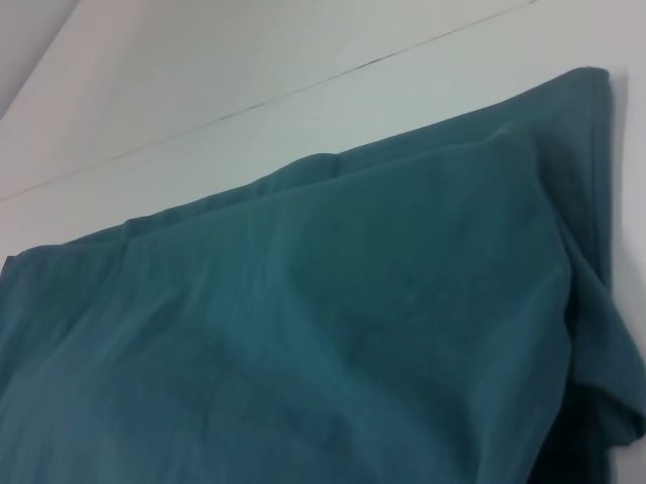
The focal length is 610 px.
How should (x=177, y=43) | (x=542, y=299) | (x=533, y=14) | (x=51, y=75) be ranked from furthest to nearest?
(x=51, y=75), (x=177, y=43), (x=533, y=14), (x=542, y=299)

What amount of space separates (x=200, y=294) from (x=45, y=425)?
133 millimetres

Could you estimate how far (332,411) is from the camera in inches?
10.58

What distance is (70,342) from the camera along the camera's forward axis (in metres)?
0.44

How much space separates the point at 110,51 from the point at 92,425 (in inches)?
23.24

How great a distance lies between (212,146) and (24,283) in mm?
208

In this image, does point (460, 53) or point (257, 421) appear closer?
point (257, 421)

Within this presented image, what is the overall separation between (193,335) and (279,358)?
7.6 centimetres

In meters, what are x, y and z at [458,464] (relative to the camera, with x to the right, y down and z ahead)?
(0.046, 0.078, 0.220)

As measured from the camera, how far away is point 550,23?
1.116 ft

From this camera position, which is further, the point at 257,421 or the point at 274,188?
the point at 274,188

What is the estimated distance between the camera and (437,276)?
276 mm

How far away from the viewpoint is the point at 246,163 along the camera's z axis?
1.452 ft

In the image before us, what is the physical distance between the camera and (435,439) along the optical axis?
0.23 m

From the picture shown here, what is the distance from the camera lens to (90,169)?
61.4 centimetres

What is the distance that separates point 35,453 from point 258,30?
0.40 meters

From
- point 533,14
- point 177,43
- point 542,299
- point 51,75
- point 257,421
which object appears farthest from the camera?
point 51,75

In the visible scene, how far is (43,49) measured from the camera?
3.380 ft

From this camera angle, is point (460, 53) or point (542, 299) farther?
point (460, 53)

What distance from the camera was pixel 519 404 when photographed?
8.73 inches

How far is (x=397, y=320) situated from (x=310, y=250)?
0.08 m

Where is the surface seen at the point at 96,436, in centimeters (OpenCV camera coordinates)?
(-13.5, 11.1, 35.8)

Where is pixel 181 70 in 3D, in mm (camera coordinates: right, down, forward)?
(-150, -179, 626)
